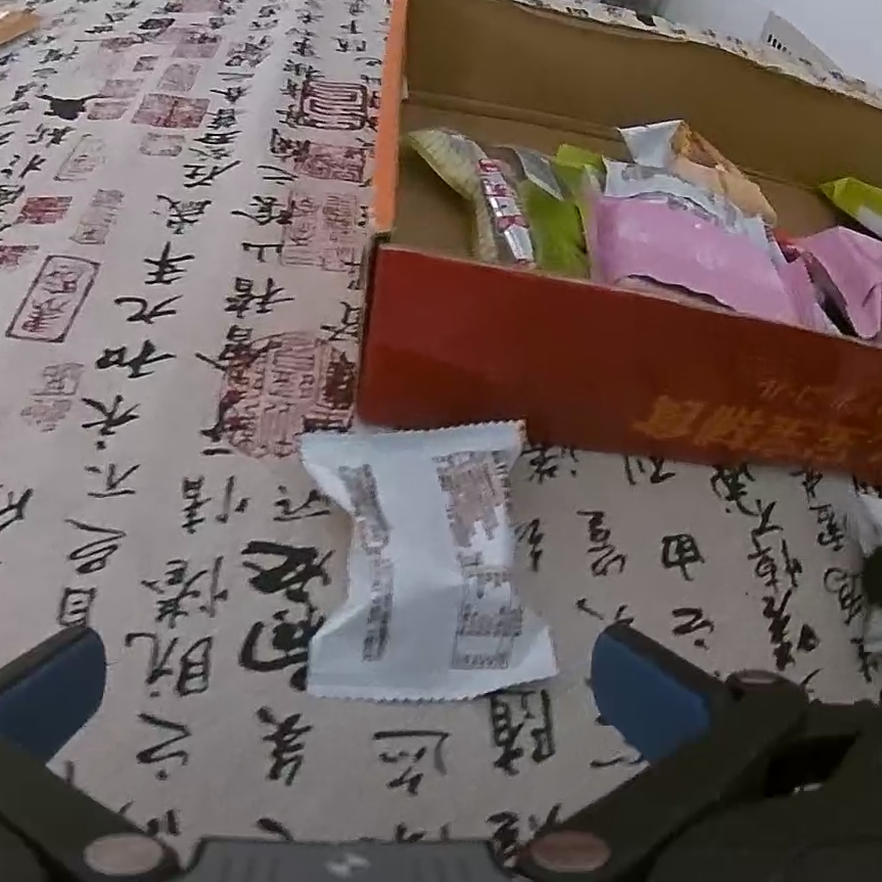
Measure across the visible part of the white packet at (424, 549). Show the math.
Physical span ≈ 7.4 cm
Edge pixels: (418, 432), (433, 699)
Span in pixels = √((433 - 418)² + (699 - 432)²) = 267 px
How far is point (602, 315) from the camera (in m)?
0.189
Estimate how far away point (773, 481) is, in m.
0.240
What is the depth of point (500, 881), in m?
0.055
